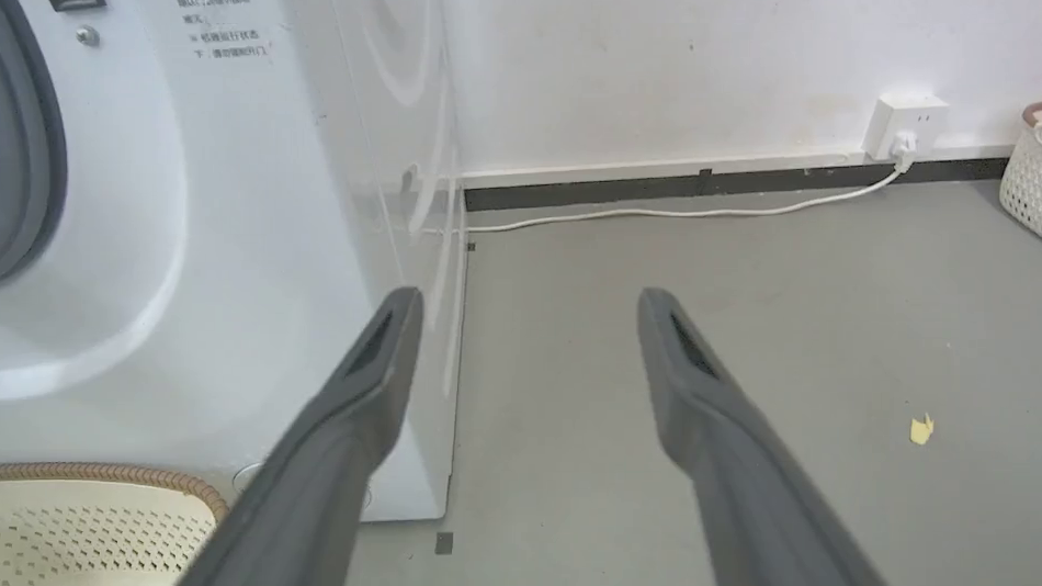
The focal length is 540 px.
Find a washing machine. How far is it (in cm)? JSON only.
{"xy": [138, 182], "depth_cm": 28.0}
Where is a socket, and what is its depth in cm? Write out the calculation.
Location: (908, 111)
Opposite edges: (869, 126), (946, 126)
Size in pixels = 946 − 869 = 77 px
Real size ≈ 11.5 cm
Depth = focal length × real size ÷ size in pixels = 540 × 11.5 ÷ 77 = 80.6 cm
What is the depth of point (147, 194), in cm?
28.4
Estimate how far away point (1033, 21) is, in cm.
72.8
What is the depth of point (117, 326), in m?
0.345
